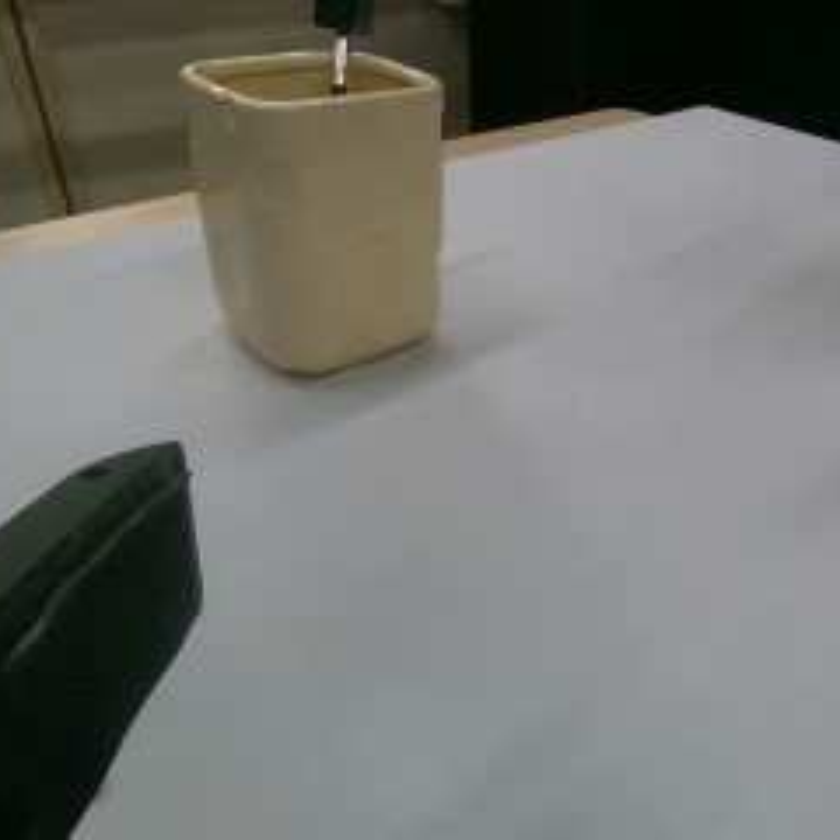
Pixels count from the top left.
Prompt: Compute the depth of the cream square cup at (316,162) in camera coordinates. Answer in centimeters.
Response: Roughly 25.9 centimeters

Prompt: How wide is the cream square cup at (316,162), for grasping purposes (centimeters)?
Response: Roughly 9.5 centimeters

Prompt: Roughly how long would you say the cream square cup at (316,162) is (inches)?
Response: Roughly 5.4 inches

